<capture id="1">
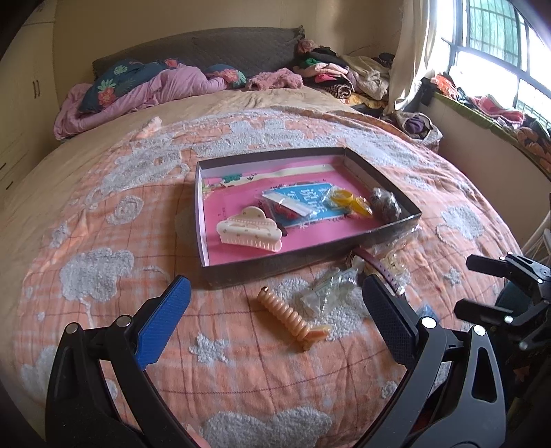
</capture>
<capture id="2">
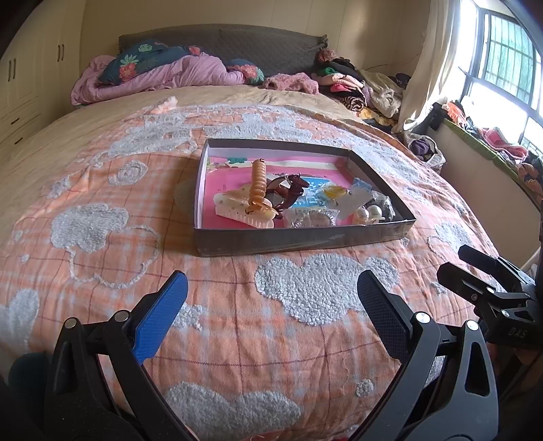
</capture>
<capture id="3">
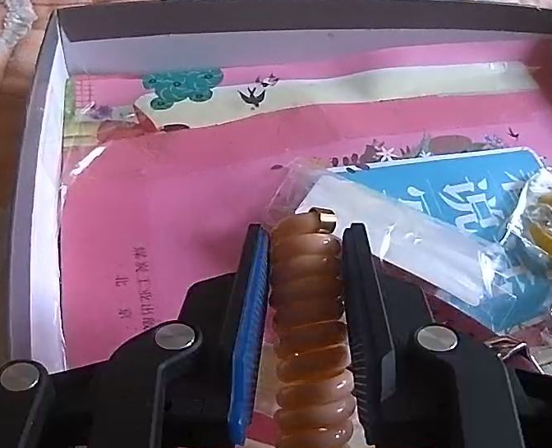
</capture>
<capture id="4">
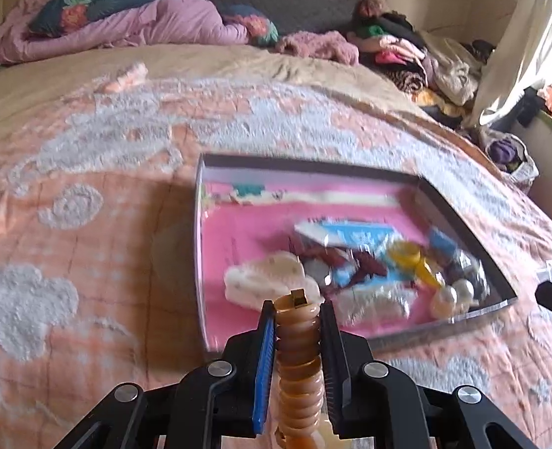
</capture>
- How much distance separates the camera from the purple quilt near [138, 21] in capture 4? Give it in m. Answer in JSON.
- {"value_m": 1.050}
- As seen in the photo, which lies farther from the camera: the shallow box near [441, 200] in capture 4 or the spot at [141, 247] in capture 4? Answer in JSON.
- {"value": "shallow box near [441, 200] in capture 4"}
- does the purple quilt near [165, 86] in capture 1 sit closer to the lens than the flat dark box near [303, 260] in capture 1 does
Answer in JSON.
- {"value": false}
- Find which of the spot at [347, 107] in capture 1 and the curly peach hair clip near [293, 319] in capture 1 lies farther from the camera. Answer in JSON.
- {"value": "spot at [347, 107] in capture 1"}
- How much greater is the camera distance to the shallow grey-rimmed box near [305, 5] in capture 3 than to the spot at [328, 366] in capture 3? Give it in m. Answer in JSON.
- {"value_m": 0.112}
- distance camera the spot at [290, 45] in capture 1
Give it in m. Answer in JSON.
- {"value_m": 1.535}
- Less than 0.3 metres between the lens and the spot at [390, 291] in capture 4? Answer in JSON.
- {"value": true}
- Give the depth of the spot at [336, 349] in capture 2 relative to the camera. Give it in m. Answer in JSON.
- {"value_m": 0.157}
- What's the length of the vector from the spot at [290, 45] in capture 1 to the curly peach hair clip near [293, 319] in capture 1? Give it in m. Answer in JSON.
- {"value_m": 2.229}
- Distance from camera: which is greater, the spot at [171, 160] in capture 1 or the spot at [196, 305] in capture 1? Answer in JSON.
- {"value": "spot at [171, 160] in capture 1"}
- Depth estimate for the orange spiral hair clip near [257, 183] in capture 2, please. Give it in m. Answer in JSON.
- {"value_m": 0.228}
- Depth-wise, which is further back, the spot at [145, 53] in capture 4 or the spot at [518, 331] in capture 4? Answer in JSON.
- {"value": "spot at [145, 53] in capture 4"}
